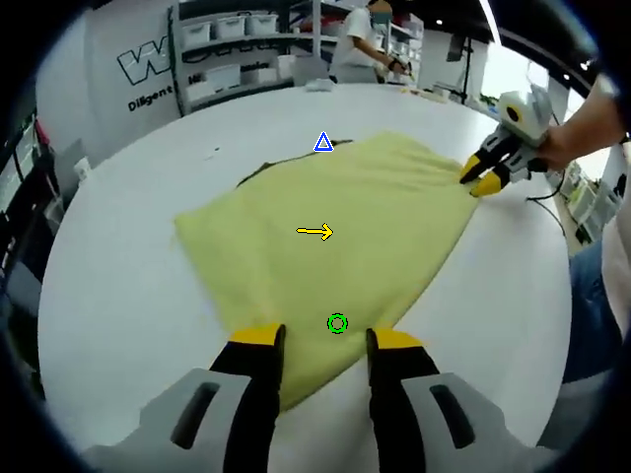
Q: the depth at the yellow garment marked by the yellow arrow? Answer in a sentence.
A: The yellow garment marked by the yellow arrow sits 7.0 in from the camera.
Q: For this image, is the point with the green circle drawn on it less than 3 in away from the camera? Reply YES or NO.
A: NO.
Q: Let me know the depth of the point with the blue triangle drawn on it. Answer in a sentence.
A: The point with the blue triangle drawn on it sits 12.7 in from the camera.
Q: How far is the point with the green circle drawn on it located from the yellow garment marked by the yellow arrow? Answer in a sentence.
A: The segment joining the point with the green circle drawn on it and the yellow garment marked by the yellow arrow has a length of 3.1 in.
